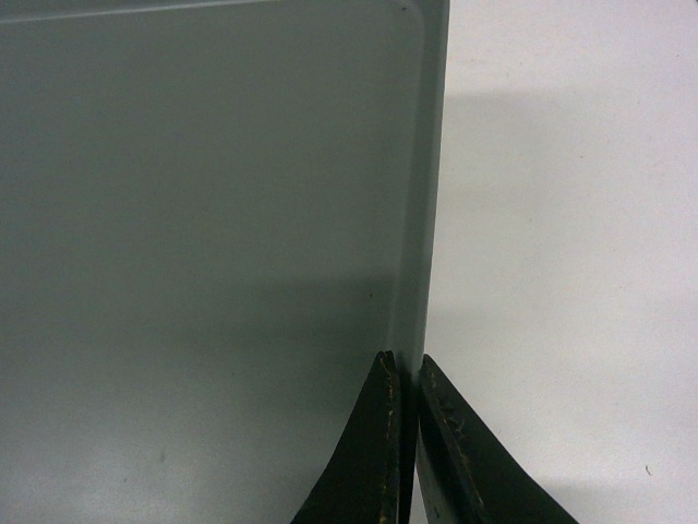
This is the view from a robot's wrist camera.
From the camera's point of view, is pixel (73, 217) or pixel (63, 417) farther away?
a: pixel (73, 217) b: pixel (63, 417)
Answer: a
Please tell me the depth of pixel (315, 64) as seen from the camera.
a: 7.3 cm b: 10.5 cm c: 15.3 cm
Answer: c
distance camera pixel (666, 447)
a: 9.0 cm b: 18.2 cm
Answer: b
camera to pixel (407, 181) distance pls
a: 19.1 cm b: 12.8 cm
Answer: b
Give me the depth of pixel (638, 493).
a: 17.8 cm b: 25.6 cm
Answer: a
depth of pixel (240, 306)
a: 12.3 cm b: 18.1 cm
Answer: a
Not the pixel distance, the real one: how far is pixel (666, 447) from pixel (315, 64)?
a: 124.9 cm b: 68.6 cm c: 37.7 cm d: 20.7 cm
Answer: d
